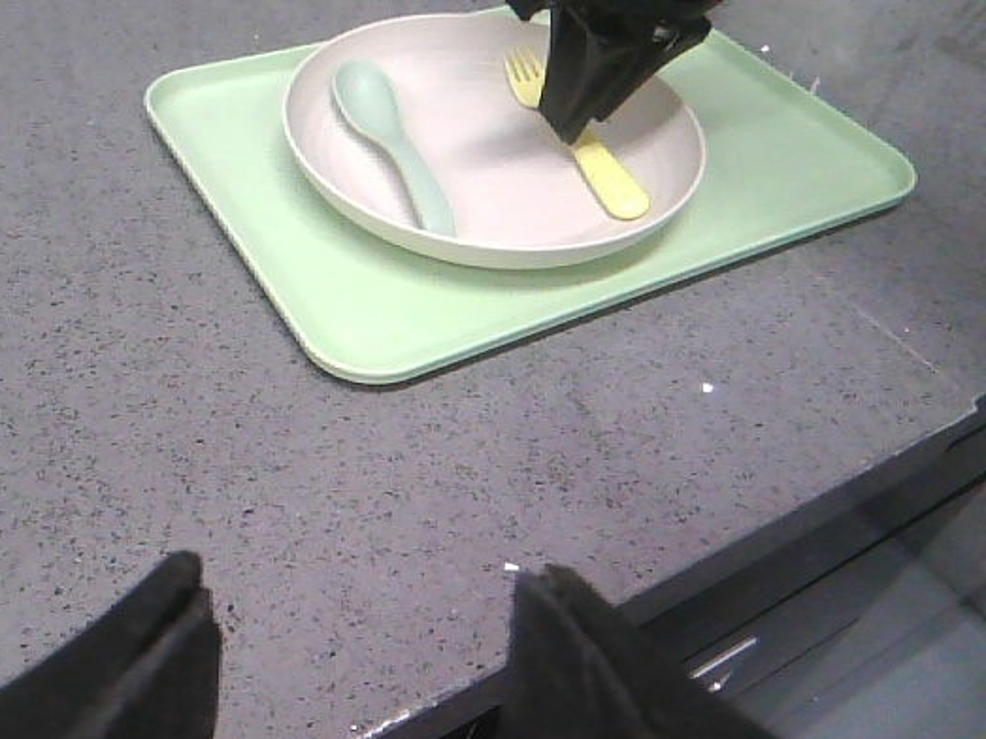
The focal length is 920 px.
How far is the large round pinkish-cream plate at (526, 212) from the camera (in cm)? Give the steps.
Physical span: about 21.5 cm
Edge pixels: (289, 89), (690, 194)
Span in the image = sqrt((690 - 289)^2 + (194 - 89)^2) = 415 px
Depth = focal length * physical span / span in the image = 920 * 21.5 / 415 = 47.7 cm
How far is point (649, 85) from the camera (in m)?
0.527
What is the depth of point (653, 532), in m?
0.359
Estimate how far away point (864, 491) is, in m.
0.403
